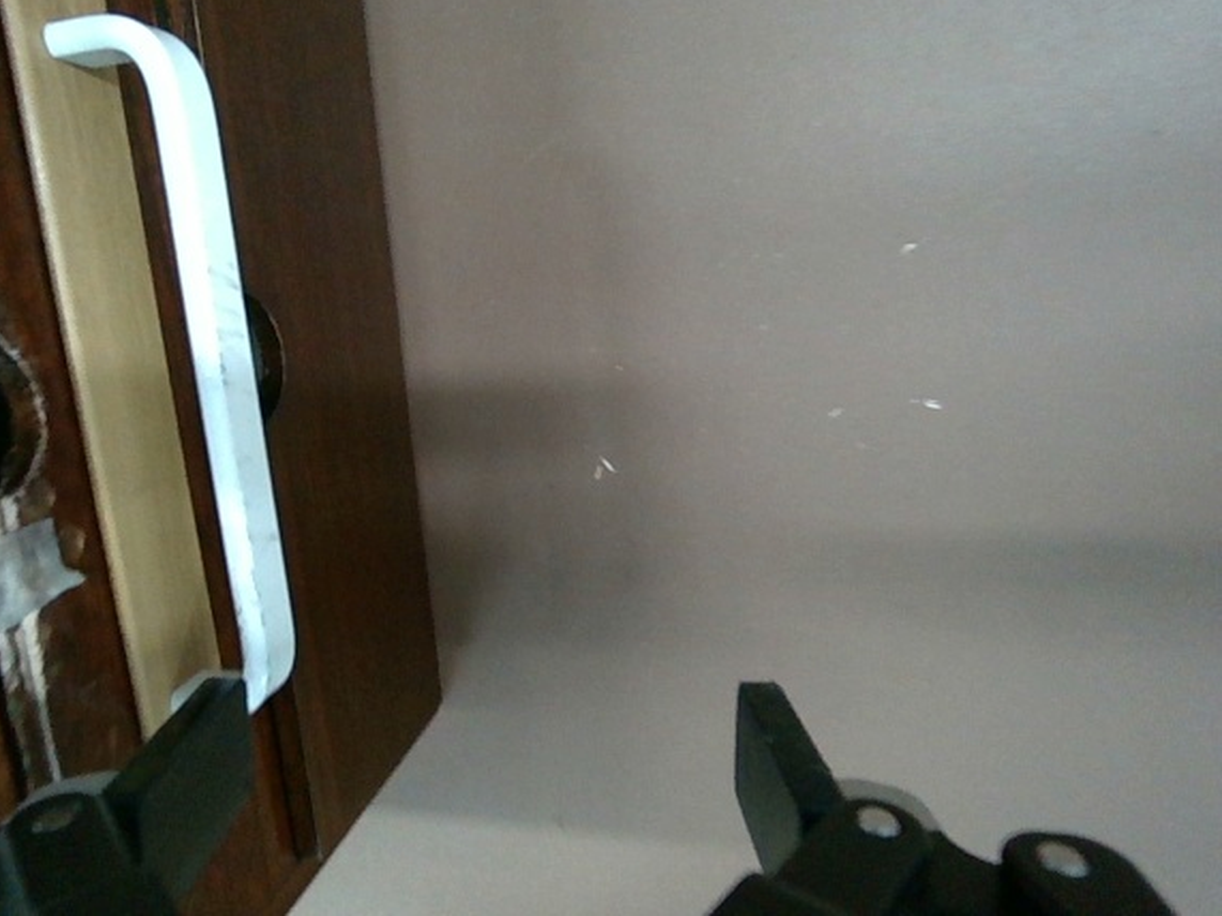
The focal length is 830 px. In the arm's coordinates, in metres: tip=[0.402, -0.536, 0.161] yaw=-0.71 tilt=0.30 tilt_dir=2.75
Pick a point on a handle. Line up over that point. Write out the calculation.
Handle: pixel (101, 39)
Going straight down, the gripper lands at: (639, 492)
Gap right in the picture ~ -0.089 m
Gap up in the picture ~ 0.139 m
Picture right, in the arm's axes = (cos(yaw), sin(yaw)) = (cos(-0.71), sin(-0.71)) = (0.758, -0.652)
Picture up, in the arm's axes = (-sin(yaw), cos(yaw)) = (0.652, 0.758)
Move = gap right * picture right + gap up * picture up = -0.089 * (0.758, -0.652) + 0.139 * (0.652, 0.758) = (0.023, 0.163) m
Goal = tip + move = (0.402, -0.536) + (0.023, 0.163) = (0.425, -0.373) m
Distance to move = sqrt(0.023**2 + 0.163**2) = 0.165 m
Lined up already (within 0.02 m)? 0.165 >= 0.02, so no
